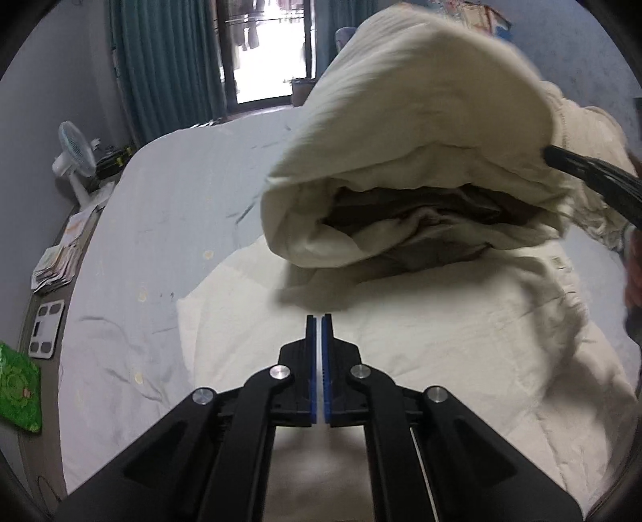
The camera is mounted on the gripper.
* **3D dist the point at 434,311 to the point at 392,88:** 0.165 m
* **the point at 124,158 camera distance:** 1.353 m
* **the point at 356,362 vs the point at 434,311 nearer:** the point at 356,362
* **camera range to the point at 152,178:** 0.463 m
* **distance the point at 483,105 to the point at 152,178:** 0.622 m
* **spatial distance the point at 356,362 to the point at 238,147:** 0.587 m
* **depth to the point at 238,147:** 0.534 m
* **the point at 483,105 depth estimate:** 0.109 m
